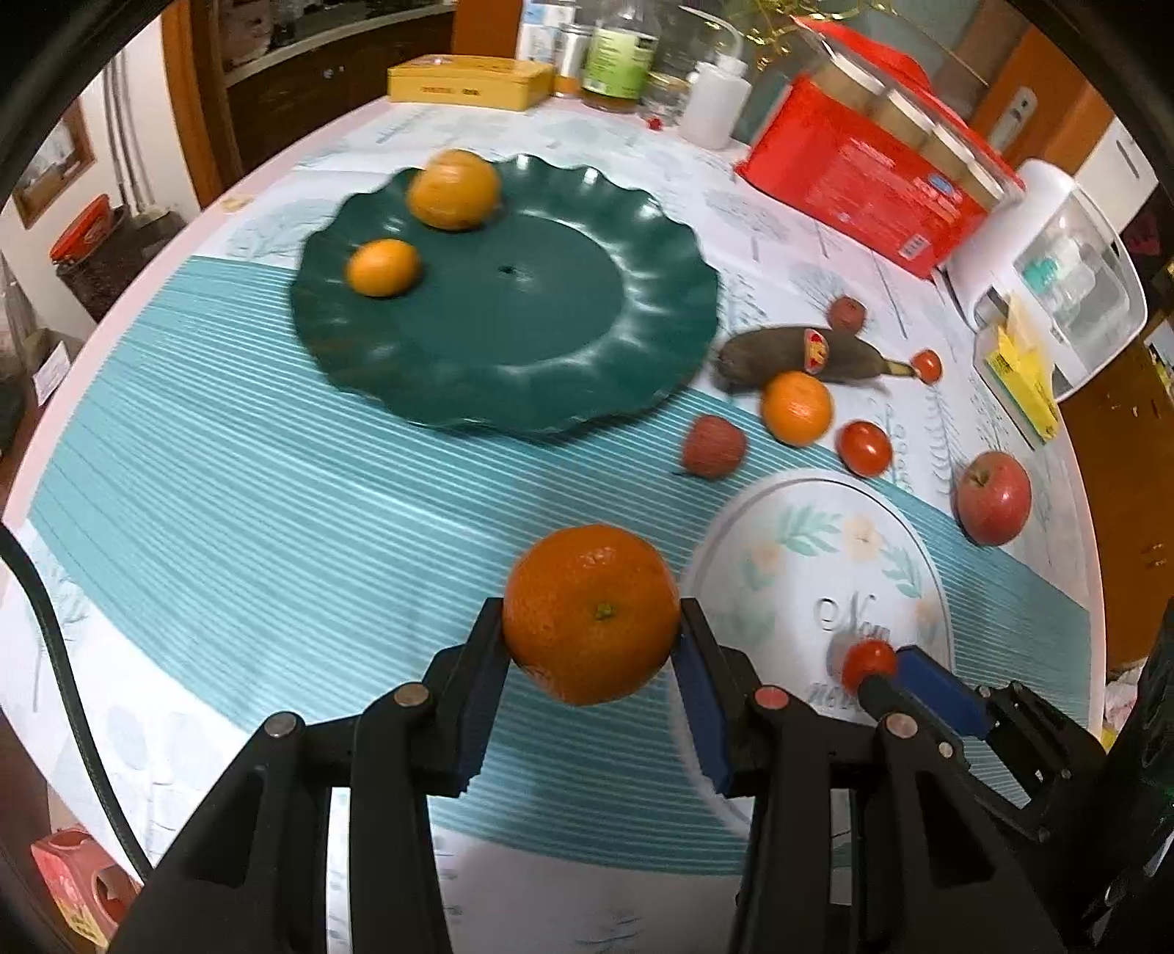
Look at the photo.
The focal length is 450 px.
**Question:** If one person said the tomato near <862, 445> is left of the big orange near <593, 610> and another said the big orange near <593, 610> is left of the tomato near <862, 445>, which claim would be right, the first claim or the second claim?
**Answer:** the second claim

**Question:** Suppose the big orange near <593, 610> stays put and the tomato near <862, 445> is blown away from it. Would the tomato near <862, 445> drift to the right in the photo?
**Answer:** yes

**Question:** Would the lens need a longer focus distance for the big orange near <593, 610> than for the tomato near <862, 445>?
**Answer:** no

**Question:** If a sensor reports each object's distance from the lens in meters, which reading would be higher, the tomato near <862, 445> or the big orange near <593, 610>?
**Answer:** the tomato

**Question:** Which of the big orange near <593, 610> or the tomato near <862, 445> survives longer if the picture is cropped upward from its bottom?
**Answer:** the tomato

